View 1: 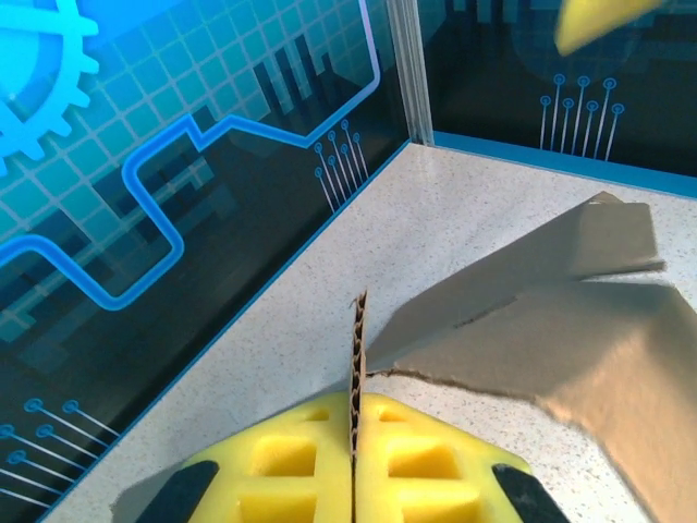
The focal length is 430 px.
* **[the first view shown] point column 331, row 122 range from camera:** 0.728 metres
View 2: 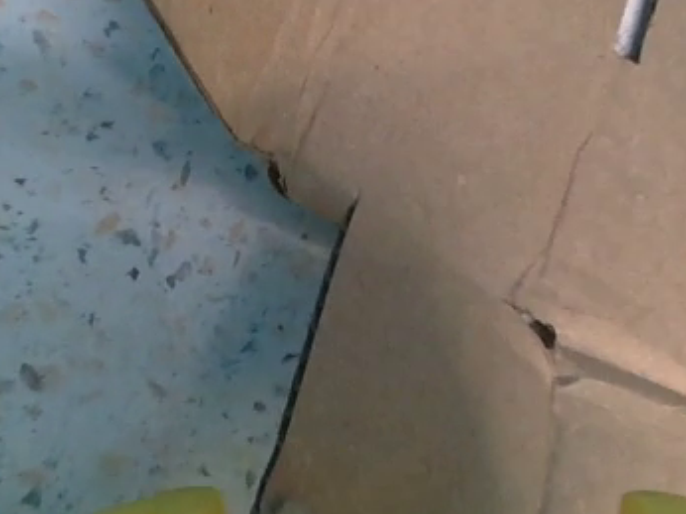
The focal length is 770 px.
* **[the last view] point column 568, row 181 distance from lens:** 0.128 metres
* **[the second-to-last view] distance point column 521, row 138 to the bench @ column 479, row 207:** 0.192 metres
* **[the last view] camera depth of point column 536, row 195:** 0.126 metres
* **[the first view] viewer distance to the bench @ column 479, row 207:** 0.709 metres
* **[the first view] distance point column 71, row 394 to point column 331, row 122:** 0.554 metres
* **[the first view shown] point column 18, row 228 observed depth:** 0.435 metres
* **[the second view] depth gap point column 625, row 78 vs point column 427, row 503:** 0.021 metres
